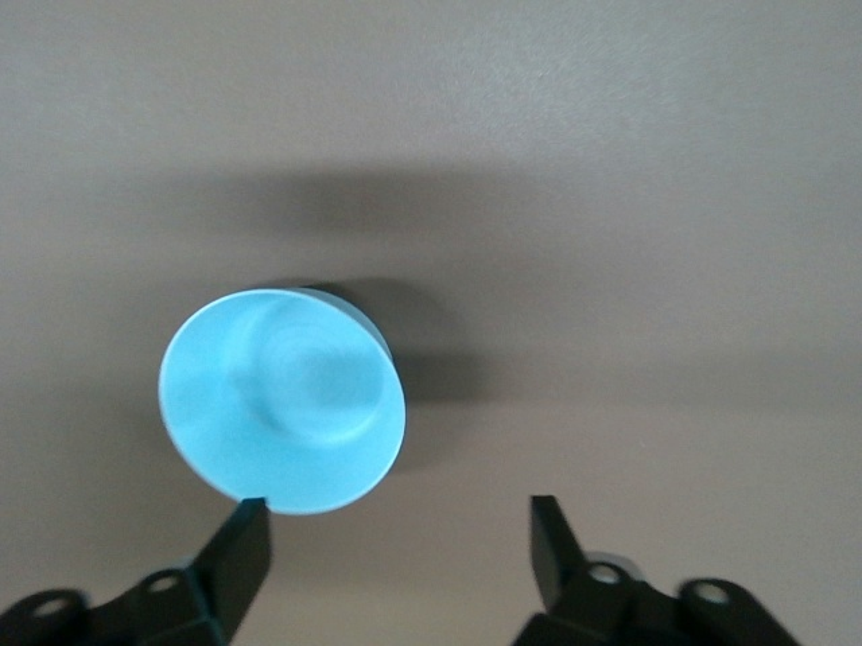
Can you tell how far the bowl located at [283, 400] is from the camera? In mm, please. Digits only.
Answer:
305
Q: lateral offset of the bowl located at [283, 400] from the end effector's fingertips. In mm, please. Digits only. Count right as positive.
Answer:
-76
